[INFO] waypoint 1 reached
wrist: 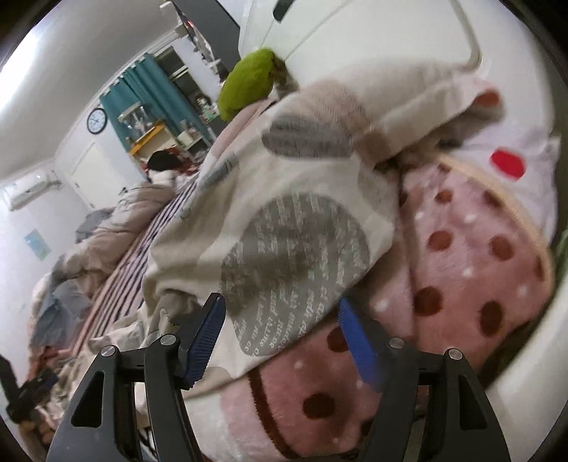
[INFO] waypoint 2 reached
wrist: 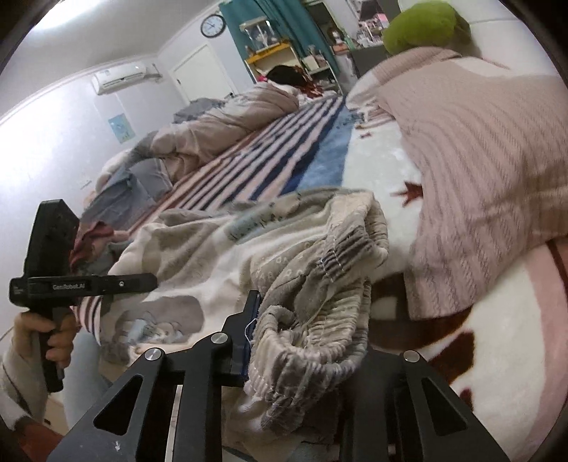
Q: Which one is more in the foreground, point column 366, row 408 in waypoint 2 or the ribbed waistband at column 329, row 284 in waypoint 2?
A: Point column 366, row 408 in waypoint 2
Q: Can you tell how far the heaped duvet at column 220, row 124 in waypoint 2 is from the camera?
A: 89.0 cm
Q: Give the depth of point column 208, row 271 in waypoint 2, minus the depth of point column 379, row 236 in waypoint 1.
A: 7.3 cm
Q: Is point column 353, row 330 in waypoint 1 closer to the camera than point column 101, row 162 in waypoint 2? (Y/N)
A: Y
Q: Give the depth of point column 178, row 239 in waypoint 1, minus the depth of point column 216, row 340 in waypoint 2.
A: 8.3 cm
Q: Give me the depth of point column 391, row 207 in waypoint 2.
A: 18.1 cm
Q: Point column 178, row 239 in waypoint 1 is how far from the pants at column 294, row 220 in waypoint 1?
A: 9.6 cm
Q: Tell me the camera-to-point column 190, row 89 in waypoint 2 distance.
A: 275.8 cm
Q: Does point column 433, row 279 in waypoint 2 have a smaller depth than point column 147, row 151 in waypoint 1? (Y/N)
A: Y
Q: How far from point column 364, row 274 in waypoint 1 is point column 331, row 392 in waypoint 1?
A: 7.1 cm
